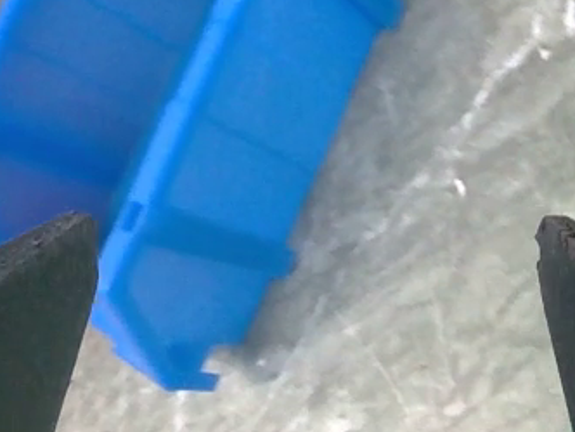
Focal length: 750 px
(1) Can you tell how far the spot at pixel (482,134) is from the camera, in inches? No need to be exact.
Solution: About 13 in
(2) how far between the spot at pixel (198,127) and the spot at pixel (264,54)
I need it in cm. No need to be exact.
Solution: About 4 cm
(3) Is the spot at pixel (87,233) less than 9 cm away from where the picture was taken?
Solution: No
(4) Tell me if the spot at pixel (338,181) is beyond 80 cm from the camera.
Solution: No
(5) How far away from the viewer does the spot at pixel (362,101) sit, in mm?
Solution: About 378 mm
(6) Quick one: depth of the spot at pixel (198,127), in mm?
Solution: About 302 mm
